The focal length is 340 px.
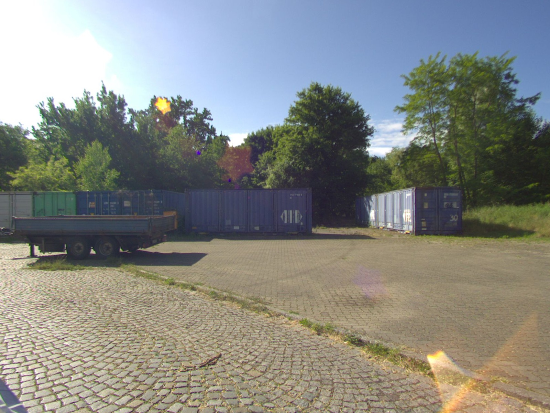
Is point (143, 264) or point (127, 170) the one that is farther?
point (127, 170)

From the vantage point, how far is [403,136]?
35342mm

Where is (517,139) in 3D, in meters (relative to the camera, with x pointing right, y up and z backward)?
(21.52, 5.76, -31.48)

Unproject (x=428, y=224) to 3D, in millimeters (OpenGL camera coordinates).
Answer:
(8240, -923, -18924)

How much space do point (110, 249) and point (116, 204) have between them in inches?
328

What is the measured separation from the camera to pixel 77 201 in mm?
18574

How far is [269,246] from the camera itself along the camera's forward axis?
1479 centimetres

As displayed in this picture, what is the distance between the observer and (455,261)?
10.1 meters

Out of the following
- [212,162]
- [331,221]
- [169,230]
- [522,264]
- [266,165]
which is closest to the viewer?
[522,264]

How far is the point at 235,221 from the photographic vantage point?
19075 millimetres

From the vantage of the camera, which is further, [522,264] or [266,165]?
[266,165]

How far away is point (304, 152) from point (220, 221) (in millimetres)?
17684

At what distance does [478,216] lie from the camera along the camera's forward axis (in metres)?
23.5

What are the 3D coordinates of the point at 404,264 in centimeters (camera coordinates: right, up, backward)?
(356, -156, -965)

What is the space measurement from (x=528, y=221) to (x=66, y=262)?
21.0 meters

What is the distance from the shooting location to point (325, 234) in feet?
70.3

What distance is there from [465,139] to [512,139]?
8342 mm

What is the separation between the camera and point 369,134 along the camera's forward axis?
3377cm

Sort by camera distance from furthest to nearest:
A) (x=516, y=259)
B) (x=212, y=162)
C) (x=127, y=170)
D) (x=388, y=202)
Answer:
(x=212, y=162), (x=127, y=170), (x=388, y=202), (x=516, y=259)

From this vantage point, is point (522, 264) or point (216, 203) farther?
point (216, 203)

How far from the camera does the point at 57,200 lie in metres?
18.5

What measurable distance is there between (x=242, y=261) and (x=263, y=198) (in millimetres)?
8716

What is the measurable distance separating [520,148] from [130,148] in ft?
126
